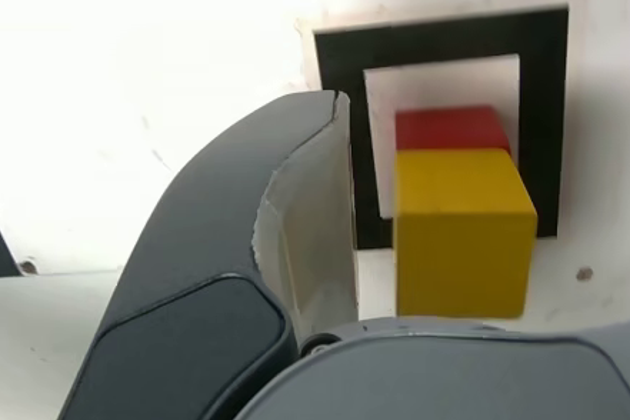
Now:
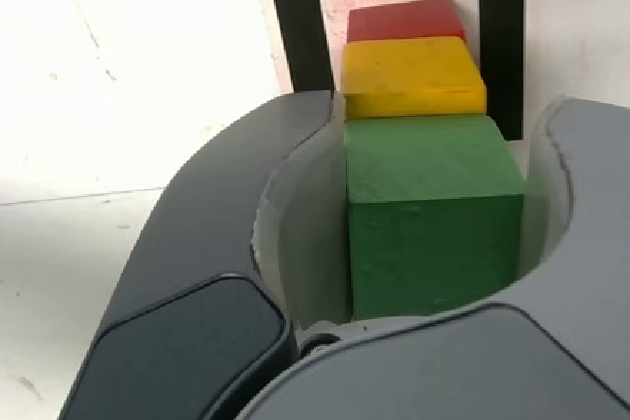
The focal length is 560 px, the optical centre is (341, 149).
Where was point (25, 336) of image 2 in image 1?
[47, 403]
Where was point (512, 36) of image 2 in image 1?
[550, 140]
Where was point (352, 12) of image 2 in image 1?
[397, 111]
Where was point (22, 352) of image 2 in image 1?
[43, 418]
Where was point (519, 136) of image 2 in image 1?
[553, 233]
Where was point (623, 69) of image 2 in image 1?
out of view
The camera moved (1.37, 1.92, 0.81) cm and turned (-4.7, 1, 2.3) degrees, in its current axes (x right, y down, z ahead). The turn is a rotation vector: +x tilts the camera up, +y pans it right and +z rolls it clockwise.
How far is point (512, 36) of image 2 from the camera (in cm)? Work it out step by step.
In image 1: (550, 140)
Lens distortion: small
Without the rotation = (550, 140) rotated by (4.7, -1, -2.3) degrees = (539, 86)
Parallax in y = 86 - 36 = 50 px
Pixels from centre = 86 - 149 = -63 px
Depth = (focal length * move down - pixels from centre * move ahead) / parallax = (560 * 1.92 - (-63) * 0.81) / 50 = (1075.2 - (-51.03)) / 50 = 1126.23 / 50 = 22.5 cm
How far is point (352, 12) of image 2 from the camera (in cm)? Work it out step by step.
In image 1: (397, 111)
Lens distortion: small
Without the rotation = (397, 111) rotated by (4.7, -1, -2.3) degrees = (385, 63)
Parallax in y = 63 - 12 = 51 px
Pixels from centre = 63 - 149 = -86 px
Depth = (focal length * move down - pixels from centre * move ahead) / parallax = (560 * 1.92 - (-86) * 0.81) / 51 = (1075.2 - (-69.66)) / 51 = 1144.86 / 51 = 22.4 cm
